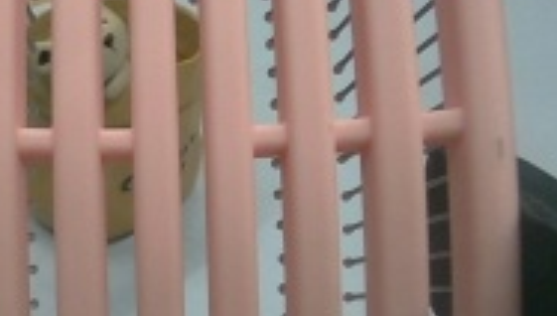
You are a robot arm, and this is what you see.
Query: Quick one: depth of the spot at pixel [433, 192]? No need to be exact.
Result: around 8 cm
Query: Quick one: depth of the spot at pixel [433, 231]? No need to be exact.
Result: around 8 cm
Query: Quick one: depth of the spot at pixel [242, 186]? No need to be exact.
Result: around 7 cm
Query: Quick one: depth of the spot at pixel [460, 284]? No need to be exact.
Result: around 8 cm
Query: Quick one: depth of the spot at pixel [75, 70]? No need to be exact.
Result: around 7 cm
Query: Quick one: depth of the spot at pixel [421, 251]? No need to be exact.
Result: around 7 cm
